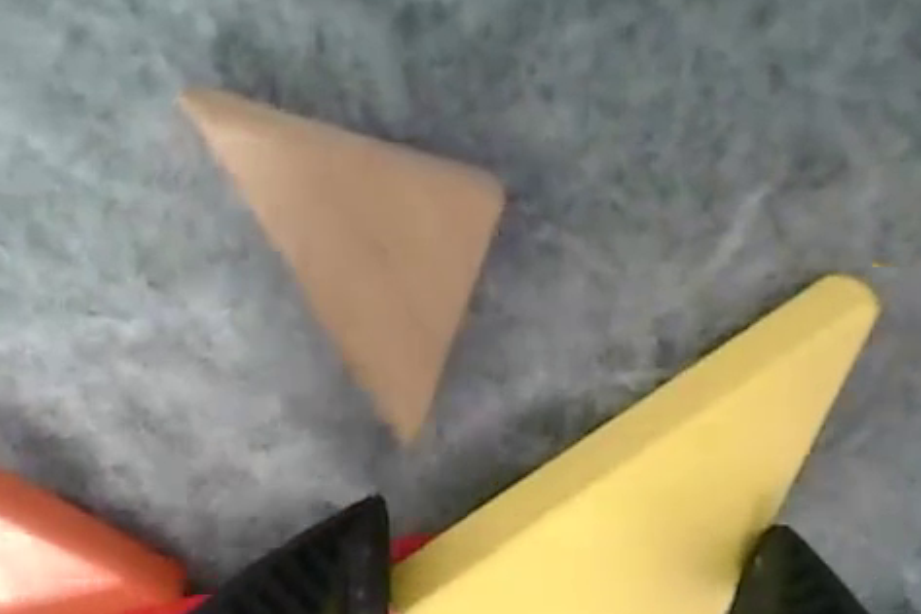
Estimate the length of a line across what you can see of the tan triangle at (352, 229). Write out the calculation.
Physical span ≈ 2.2 cm
Endpoints: (293, 268), (459, 162)
Apparent span = √((459 - 293)² + (268 - 162)²) = 197 px
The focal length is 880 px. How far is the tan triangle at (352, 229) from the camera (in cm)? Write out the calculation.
Distance = focal length · physical span / apparent span = 880 · 2.2 / 197 = 9.8 cm
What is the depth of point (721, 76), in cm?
9.5
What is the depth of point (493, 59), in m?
0.095
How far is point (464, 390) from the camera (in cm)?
11.6
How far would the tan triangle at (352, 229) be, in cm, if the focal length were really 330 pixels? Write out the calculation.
Distance = focal length · physical span / apparent span = 330 · 2.2 / 197 = 3.7 cm
